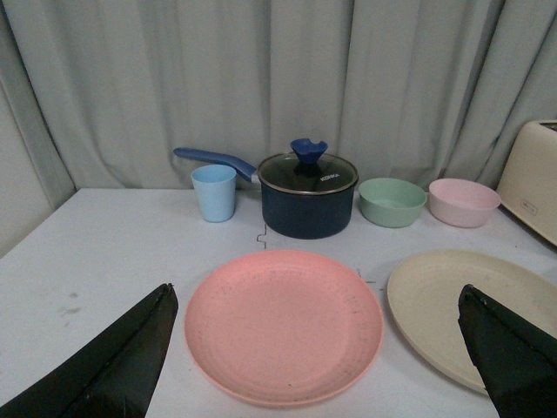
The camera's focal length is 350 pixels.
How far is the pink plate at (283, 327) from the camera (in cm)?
39.0
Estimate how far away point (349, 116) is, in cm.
61.2
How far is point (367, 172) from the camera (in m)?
0.691
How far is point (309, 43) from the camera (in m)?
0.541
